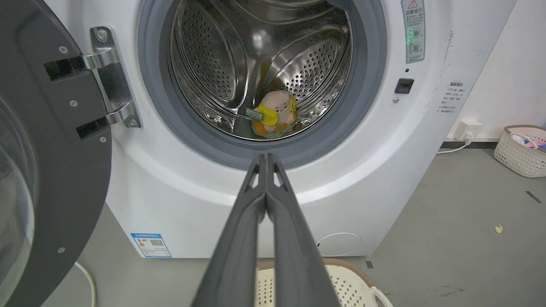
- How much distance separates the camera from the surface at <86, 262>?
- around 21.5 inches
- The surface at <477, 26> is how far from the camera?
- around 9.8 inches
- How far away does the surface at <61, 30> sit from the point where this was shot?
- around 8.1 inches
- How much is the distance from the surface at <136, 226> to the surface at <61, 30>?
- around 15.2 inches
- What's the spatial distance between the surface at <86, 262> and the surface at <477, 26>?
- around 36.9 inches
